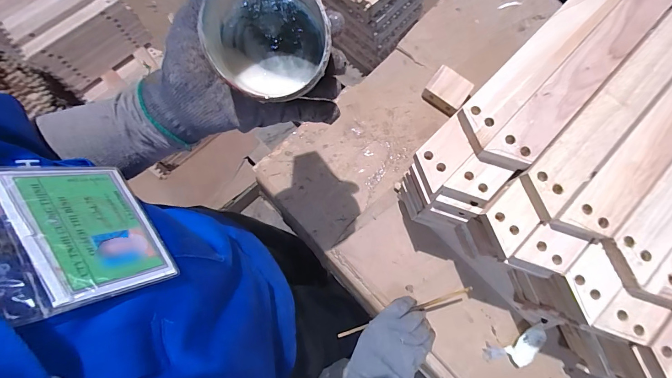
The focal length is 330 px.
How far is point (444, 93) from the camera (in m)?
0.521
